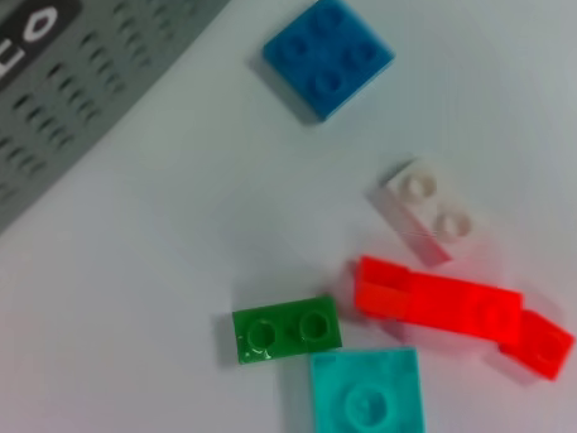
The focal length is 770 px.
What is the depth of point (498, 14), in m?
0.264
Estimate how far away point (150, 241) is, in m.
0.242
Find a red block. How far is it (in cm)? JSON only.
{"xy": [543, 347], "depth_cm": 23.2}
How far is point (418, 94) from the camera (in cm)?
25.7
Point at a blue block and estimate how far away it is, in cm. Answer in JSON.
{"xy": [327, 53], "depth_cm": 24.8}
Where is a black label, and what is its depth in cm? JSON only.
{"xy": [20, 38], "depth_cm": 14.7}
